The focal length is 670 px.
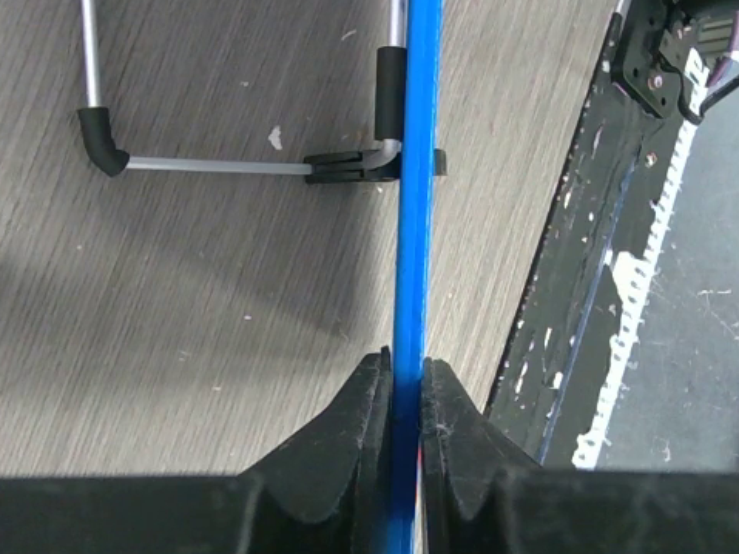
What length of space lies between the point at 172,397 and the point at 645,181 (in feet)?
1.20

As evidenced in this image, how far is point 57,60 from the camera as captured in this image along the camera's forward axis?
25.6cm

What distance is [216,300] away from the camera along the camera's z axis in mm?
301

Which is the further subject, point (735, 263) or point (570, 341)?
point (735, 263)

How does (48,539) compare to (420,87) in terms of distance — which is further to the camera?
(420,87)

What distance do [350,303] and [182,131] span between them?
11.7 centimetres

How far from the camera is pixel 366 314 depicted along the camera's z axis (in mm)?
350

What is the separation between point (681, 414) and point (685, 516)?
58.0cm

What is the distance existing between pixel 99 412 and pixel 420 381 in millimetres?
198

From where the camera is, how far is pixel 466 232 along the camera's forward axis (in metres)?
0.39

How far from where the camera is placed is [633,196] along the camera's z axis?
0.47 metres

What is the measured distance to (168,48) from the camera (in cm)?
27.8

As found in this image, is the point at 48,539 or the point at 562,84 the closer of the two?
the point at 48,539

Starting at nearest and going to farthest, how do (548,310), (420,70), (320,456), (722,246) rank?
(320,456) < (420,70) < (548,310) < (722,246)

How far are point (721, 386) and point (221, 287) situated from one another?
1.593 feet

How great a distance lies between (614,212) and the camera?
1.522 ft

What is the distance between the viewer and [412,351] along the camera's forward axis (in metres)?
0.12

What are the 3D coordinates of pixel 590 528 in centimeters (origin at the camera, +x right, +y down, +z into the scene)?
(1.1, 1.2, 3.2)

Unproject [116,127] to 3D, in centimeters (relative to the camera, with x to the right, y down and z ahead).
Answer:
(-9.9, -5.9, 27.0)

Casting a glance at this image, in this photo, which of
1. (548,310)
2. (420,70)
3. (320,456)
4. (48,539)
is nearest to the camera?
(48,539)

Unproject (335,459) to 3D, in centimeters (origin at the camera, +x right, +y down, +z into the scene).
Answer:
(-0.4, 2.4, 8.7)

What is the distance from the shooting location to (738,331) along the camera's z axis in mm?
593

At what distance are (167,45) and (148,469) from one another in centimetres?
17.8
